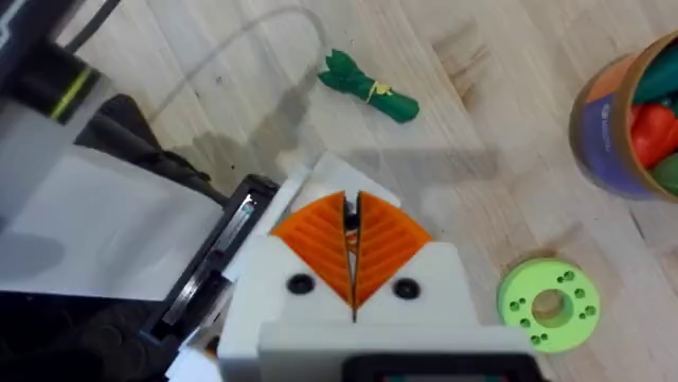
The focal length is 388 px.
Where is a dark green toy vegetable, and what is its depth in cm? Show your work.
Pixel: (368, 87)
Edges: (325, 63), (417, 114)
Size in the image = sqrt((417 - 325)^2 + (114 - 63)^2) = 105 px
True size ≈ 9.7 cm
Depth = focal length * true size / size in the image = 388 * 9.7 / 105 = 35.8 cm
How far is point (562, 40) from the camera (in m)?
0.367
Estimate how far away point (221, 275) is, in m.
0.206
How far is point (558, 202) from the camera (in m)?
0.377
